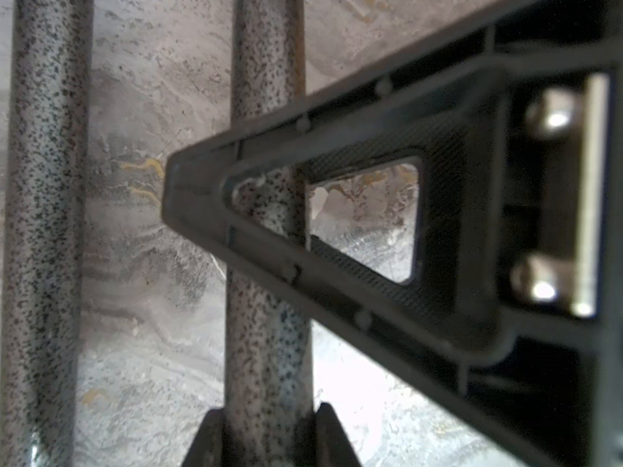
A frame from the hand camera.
Under 20 cm from the camera, the spot at (290,438)? yes
Depth of the spot at (124,264) from the viewer? A rough figure will do. approximately 13 cm
Tell me by how much the spot at (337,388) is farther from the camera than the spot at (89,356). A rough figure will do. approximately 3 cm
The spot at (162,451) — depth? A rough figure will do. approximately 14 cm
Quick one: depth of the spot at (177,303)? A rough figure will do. approximately 14 cm
